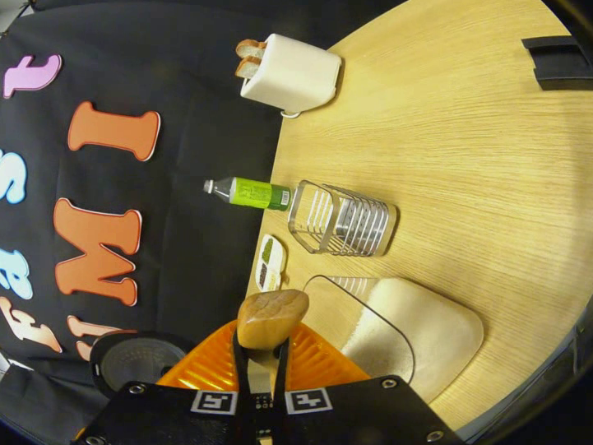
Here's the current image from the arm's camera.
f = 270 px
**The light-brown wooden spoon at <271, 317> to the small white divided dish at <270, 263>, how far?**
53.9 centimetres

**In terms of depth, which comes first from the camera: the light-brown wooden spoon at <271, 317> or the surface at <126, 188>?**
the light-brown wooden spoon at <271, 317>

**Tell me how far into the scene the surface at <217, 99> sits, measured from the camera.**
66.4 centimetres

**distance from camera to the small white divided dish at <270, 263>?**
64.2 centimetres

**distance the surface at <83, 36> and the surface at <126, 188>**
64.5 centimetres

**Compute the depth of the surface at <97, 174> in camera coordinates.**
59.0 centimetres

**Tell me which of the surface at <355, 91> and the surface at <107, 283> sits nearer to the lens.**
the surface at <355, 91>

